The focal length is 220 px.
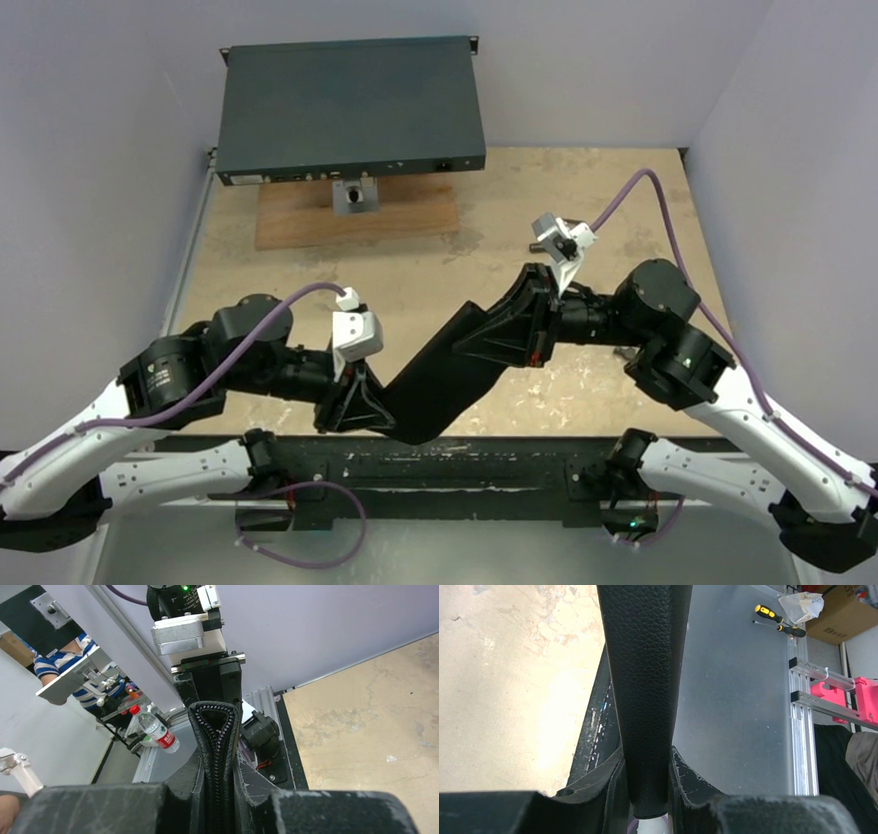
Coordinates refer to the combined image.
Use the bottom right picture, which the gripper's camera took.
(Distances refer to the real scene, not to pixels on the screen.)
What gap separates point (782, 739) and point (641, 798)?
0.590m

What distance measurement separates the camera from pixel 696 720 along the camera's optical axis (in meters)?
0.517

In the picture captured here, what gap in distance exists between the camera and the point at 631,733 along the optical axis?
0.099 meters

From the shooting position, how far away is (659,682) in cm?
8.5

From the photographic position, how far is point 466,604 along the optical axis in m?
0.405

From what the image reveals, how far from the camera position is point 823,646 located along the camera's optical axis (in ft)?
7.700

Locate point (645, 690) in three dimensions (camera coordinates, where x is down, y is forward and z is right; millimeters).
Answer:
(-8, 87, -6)

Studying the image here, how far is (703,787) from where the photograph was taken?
0.077 metres

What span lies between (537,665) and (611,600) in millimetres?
420

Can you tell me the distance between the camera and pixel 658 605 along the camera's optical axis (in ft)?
0.233

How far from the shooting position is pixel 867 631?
2.161 m

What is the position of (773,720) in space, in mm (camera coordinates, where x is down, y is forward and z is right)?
(25, 607, 306)

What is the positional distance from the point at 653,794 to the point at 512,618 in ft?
1.570

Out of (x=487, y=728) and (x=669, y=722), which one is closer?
(x=669, y=722)

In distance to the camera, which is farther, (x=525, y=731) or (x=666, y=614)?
(x=525, y=731)

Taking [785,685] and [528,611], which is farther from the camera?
[785,685]

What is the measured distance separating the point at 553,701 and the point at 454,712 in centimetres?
14.8

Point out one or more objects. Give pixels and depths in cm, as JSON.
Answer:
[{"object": "brown cardboard box", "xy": [848, 616], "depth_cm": 199.5}]
